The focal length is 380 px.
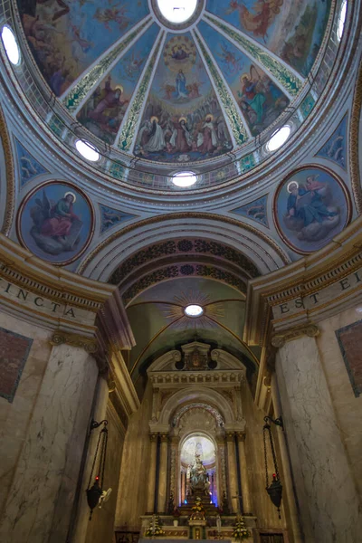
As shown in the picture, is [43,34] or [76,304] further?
[43,34]

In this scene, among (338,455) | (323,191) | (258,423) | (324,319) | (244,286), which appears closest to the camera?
(338,455)

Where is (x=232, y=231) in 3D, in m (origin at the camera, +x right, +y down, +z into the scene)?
(1.63, -1.28, 12.12)

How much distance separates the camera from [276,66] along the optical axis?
13680 millimetres

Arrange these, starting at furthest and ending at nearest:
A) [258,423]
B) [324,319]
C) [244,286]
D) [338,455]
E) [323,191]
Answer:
[258,423] > [244,286] > [323,191] > [324,319] > [338,455]

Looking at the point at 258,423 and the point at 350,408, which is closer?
the point at 350,408

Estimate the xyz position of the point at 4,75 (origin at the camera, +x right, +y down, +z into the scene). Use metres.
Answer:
(-4.69, -5.22, 10.13)

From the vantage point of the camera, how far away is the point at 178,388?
53.8 ft

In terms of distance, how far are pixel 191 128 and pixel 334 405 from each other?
39.6ft

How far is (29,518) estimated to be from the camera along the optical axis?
22.9 feet

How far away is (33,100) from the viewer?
39.1ft

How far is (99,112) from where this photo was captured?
48.1ft

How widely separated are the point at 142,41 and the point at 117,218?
8.08 metres

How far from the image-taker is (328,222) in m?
10.3

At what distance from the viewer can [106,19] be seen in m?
14.3

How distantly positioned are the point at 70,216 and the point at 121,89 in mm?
6696

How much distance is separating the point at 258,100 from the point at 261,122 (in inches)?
36.9

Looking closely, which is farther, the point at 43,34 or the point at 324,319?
the point at 43,34

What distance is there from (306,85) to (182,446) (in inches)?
570

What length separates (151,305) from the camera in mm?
15047

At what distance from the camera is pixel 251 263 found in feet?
37.6

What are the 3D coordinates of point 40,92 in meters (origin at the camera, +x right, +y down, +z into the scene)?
(-4.60, -5.84, 12.41)

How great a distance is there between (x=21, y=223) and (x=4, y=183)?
45.3 inches
